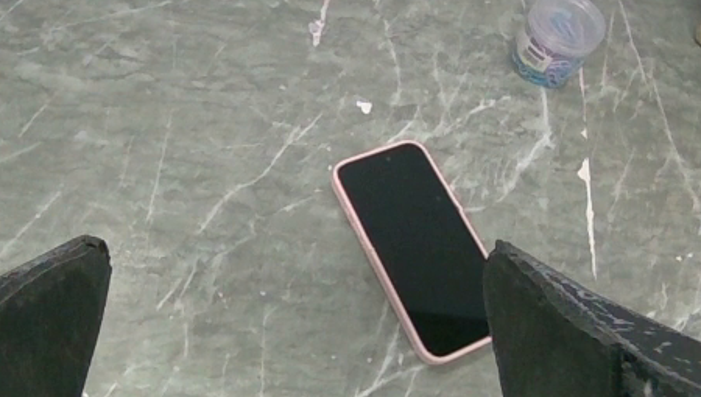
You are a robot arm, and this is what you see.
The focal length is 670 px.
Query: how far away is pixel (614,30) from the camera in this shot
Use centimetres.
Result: 60.6 centimetres
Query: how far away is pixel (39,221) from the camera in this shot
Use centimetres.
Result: 41.9 centimetres
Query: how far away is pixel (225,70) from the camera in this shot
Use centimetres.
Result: 49.8 centimetres
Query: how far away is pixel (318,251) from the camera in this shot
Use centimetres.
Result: 45.1 centimetres
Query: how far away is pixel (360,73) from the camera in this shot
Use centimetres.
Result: 52.4 centimetres
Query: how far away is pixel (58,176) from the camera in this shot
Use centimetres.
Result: 43.4 centimetres
